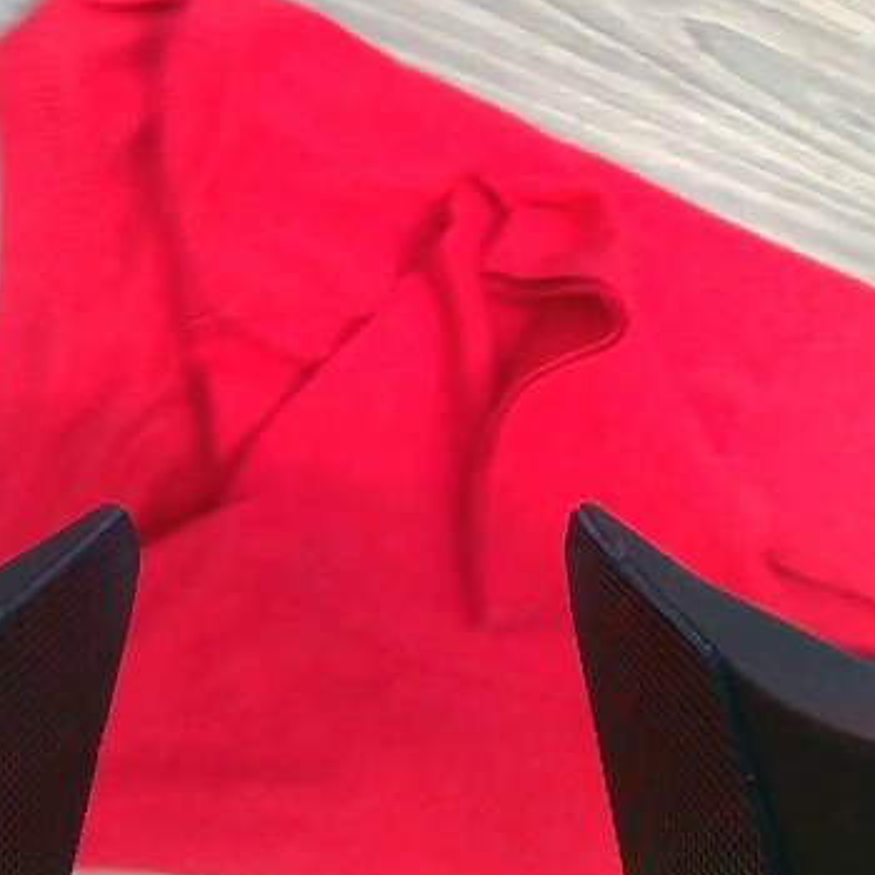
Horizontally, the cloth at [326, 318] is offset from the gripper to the left.
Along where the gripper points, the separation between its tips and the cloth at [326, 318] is 12cm.
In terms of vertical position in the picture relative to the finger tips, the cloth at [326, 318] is further up.
